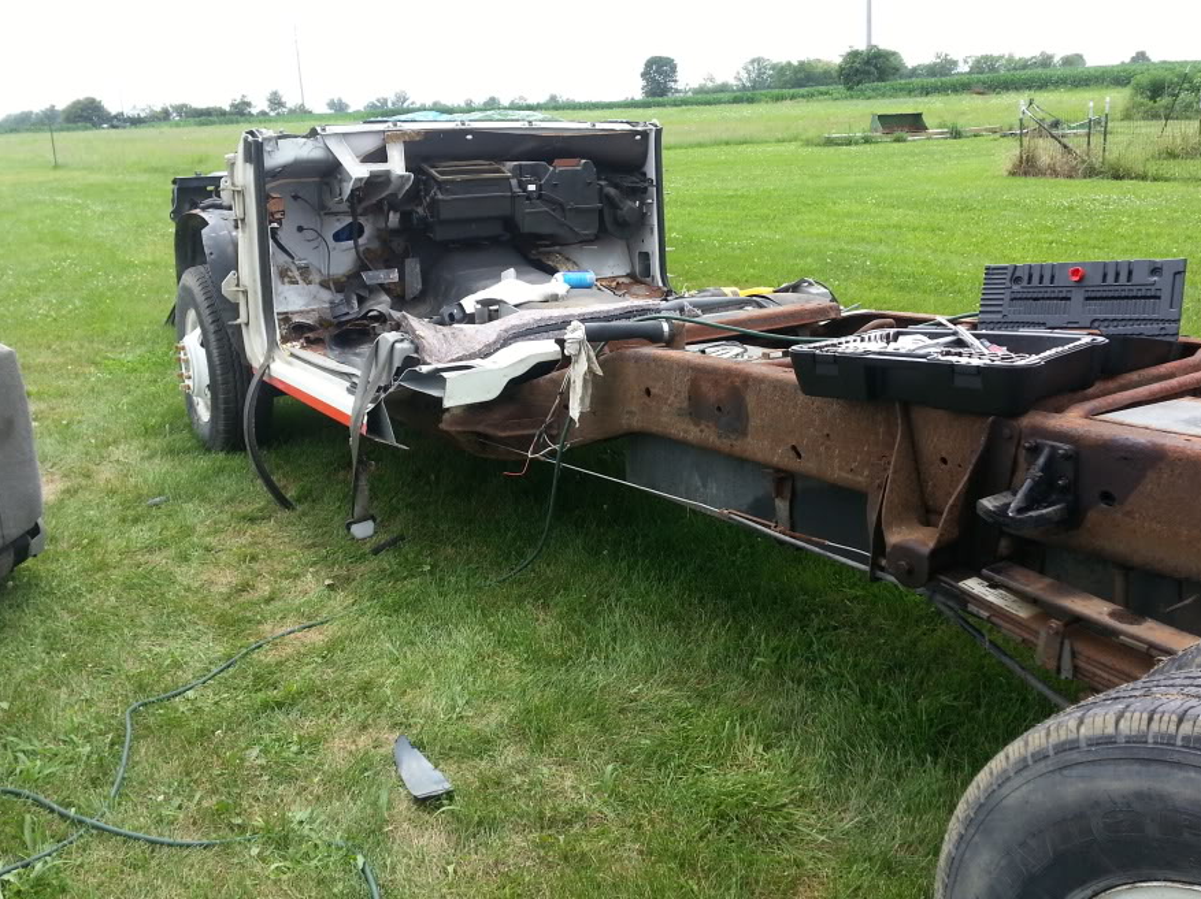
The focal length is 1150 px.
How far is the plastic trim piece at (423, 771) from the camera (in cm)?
308.0
